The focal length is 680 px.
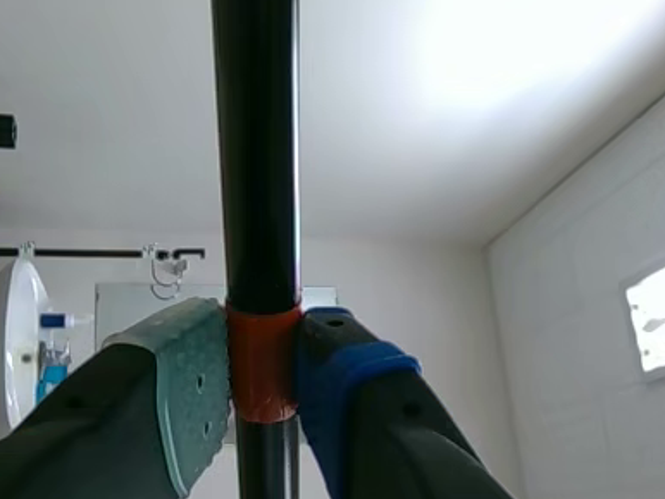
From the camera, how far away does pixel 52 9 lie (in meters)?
1.57

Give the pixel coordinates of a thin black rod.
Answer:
[261,105]

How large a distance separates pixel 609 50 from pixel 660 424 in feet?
3.67

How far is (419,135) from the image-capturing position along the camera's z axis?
7.317 feet

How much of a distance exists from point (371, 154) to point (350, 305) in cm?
85.6

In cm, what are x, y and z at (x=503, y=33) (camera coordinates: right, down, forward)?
(44.1, -55.4, 178.6)

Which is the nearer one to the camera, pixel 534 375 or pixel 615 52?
pixel 615 52

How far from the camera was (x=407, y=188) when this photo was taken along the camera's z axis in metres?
2.58

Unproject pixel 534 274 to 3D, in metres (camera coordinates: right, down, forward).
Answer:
(0.834, 0.106, 2.791)

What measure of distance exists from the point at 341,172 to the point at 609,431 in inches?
50.78

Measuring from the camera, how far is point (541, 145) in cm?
235.4

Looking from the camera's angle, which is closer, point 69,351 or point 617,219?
point 617,219

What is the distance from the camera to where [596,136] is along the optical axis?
231.5 cm

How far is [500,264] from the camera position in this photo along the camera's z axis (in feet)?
10.10

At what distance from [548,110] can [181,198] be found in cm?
130.3

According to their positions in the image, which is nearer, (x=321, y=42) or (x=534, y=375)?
(x=321, y=42)

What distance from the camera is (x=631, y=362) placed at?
2.18 m

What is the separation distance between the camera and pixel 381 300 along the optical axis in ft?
9.85
